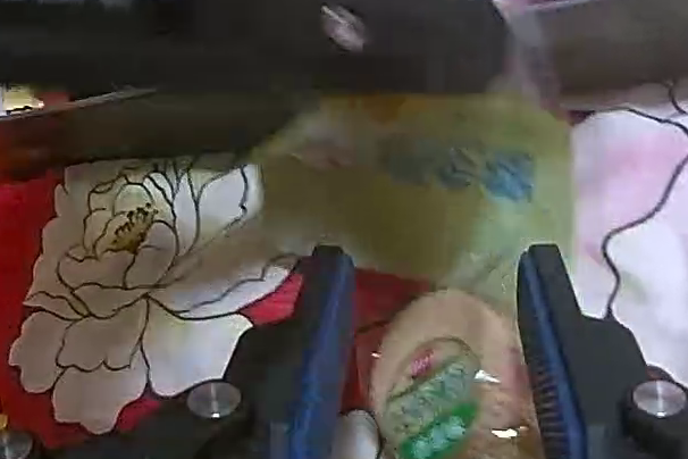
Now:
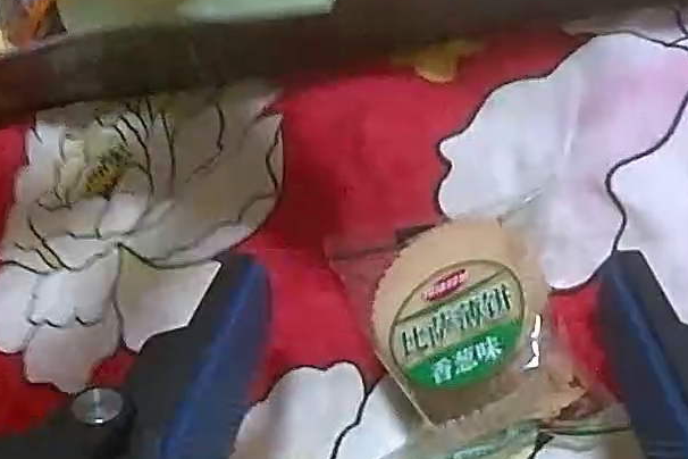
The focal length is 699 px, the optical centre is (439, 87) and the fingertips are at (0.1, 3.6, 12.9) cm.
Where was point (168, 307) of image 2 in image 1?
[195, 356]
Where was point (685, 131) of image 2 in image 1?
[675, 201]
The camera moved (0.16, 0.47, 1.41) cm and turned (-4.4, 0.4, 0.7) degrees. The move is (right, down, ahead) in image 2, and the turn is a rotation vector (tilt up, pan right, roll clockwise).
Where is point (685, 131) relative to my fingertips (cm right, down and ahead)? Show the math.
Match in image 1: (675, 201)
Lens distortion: too large to triangulate
Depth by eye ≈ 14.6 cm
Right of the camera ≈ 5.4 cm
Down from the camera ≈ 1.0 cm
From the fingertips = (right, down, depth) − fingertips = (5.4, 1.0, 14.6) − (0.1, 3.6, 12.9) = (5.3, -2.6, 1.7) cm
Between the fingers? no
